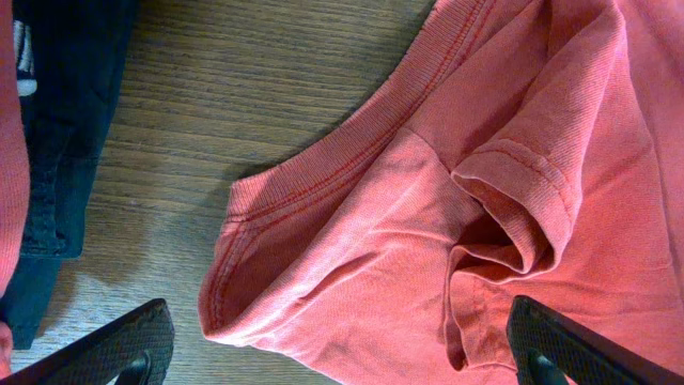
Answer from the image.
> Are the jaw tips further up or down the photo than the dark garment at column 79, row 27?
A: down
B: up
A
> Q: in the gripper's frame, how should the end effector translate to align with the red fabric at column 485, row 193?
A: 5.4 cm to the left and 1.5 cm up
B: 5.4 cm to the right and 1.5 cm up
B
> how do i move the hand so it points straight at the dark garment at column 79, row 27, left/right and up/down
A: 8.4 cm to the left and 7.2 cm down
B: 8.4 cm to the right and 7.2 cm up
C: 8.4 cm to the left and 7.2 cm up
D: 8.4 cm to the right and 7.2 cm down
C
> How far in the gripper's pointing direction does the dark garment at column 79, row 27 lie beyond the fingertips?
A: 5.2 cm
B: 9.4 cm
A
